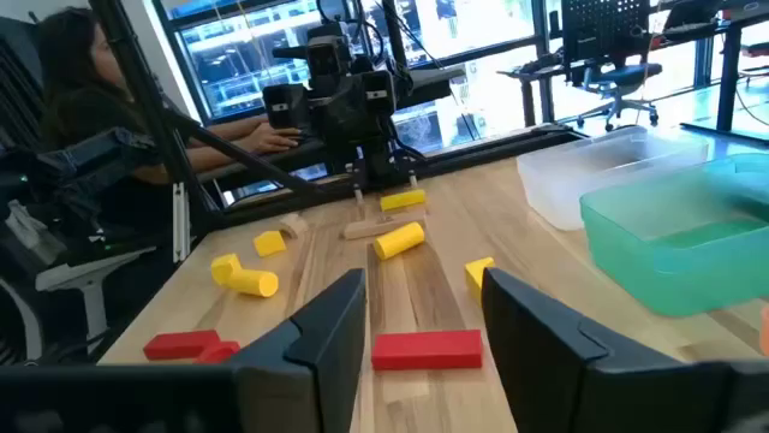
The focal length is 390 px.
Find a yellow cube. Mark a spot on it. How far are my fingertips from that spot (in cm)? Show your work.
Where the fingertips would meet: pixel (430, 285), depth ≈ 10.9 cm
Yellow cube: pixel (268, 242), depth ≈ 58.8 cm
Forward = object depth - fingertip depth = 58.8 - 10.9 = 47.9 cm
Right of the fingertips ≈ -19.8 cm
Down from the fingertips ≈ 1.7 cm
Total distance = √(forward² + right² + down²) = √(47.9² + (-19.8)² + 1.7²) = 51.9 cm
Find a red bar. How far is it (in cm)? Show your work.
Position in the image: (423, 350)
Edge pixels: (372, 352), (481, 348)
Apparent size = √((481 - 372)² + (352 - 348)²) = 109 px
Actual size ≈ 8.9 cm
Distance from the camera = focal length · actual size / apparent size = 390 · 8.9 / 109 = 31.8 cm
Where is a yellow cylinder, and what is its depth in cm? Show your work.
Position in the image: (401, 239)
Edge pixels: (376, 251), (422, 230)
Apparent size = √((422 - 376)² + (251 - 230)²) = 51 px
Actual size ≈ 6.5 cm
Distance from the camera = focal length · actual size / apparent size = 390 · 6.5 / 51 = 49.7 cm
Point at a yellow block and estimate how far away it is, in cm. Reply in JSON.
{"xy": [412, 197], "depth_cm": 64.1}
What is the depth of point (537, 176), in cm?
48.2
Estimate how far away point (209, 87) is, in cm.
311.4
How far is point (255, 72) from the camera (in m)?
3.116
